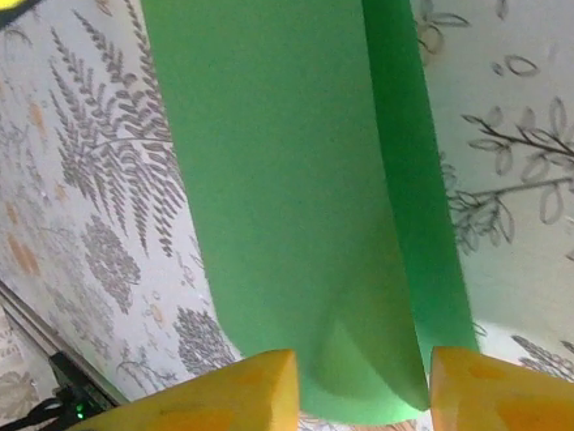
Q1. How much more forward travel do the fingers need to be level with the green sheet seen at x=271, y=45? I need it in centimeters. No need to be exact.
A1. 5 centimeters along the approach axis.

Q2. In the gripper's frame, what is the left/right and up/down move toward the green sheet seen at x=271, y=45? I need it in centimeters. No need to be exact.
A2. Move the gripper 2 centimeters left and 5 centimeters up.

